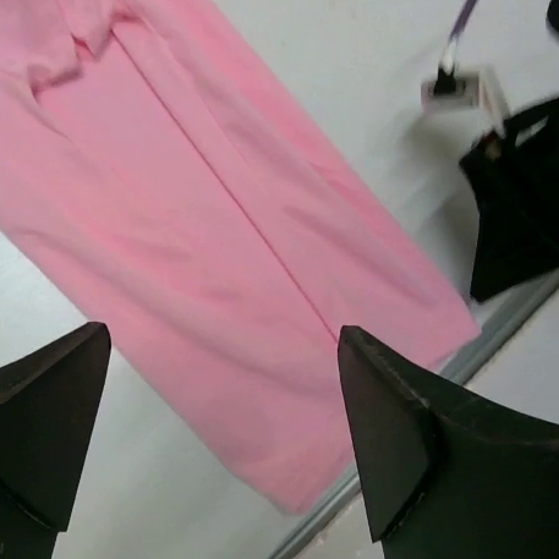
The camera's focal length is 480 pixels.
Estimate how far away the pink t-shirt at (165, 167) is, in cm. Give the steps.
True span ≈ 24.4 cm
Endpoints: (48, 277), (270, 70)
Span in pixels = sqrt((270 - 48)^2 + (277 - 70)^2) = 304 px
Depth = focal length * true span / span in pixels = 480 * 24.4 / 304 = 38.5 cm
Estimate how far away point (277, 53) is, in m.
0.407
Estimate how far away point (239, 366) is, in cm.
36.5
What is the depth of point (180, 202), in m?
0.371
